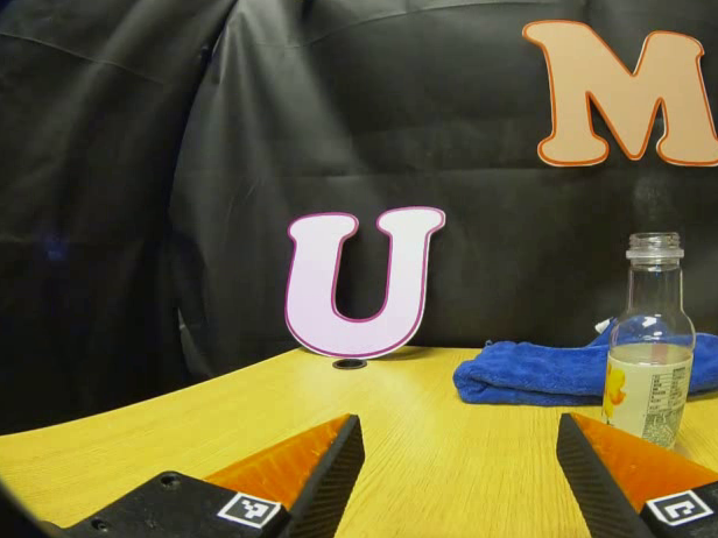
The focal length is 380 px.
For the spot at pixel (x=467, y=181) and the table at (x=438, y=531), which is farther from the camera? The spot at pixel (x=467, y=181), it's more distant.
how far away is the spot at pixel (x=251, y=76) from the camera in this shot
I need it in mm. The spot at pixel (x=251, y=76) sits about 758 millimetres away.
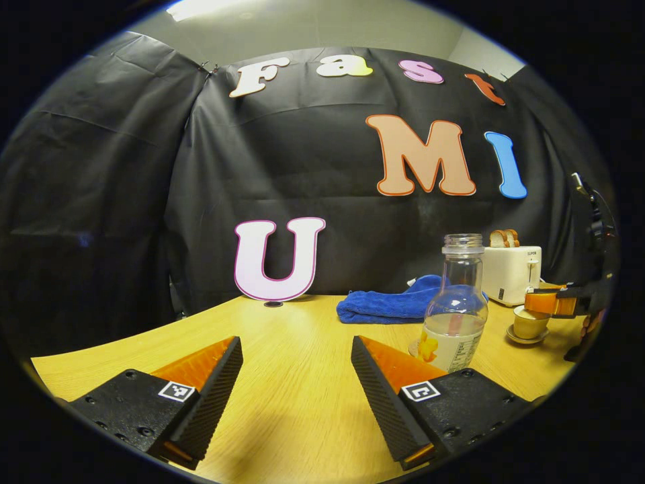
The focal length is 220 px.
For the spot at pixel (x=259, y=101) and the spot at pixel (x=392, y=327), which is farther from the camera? The spot at pixel (x=259, y=101), it's more distant.
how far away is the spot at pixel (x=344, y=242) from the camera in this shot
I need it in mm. The spot at pixel (x=344, y=242) sits about 666 millimetres away.
